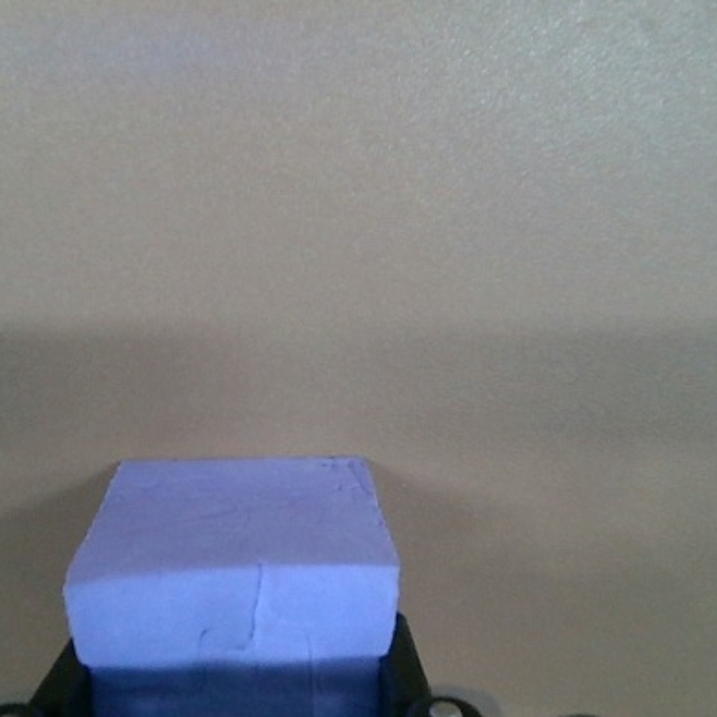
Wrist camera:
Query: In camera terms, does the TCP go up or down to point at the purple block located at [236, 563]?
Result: up
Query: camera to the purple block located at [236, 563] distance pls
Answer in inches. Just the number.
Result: 5
